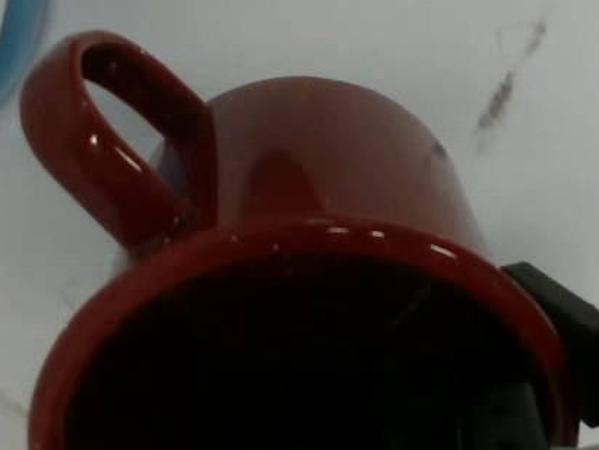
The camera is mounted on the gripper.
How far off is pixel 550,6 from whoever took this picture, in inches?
11.3 in
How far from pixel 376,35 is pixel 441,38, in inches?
0.9 in
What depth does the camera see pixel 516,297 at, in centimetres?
14.0 cm
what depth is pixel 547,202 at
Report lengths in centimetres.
29.4 cm
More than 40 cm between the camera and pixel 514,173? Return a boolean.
False
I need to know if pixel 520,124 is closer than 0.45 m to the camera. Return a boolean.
True
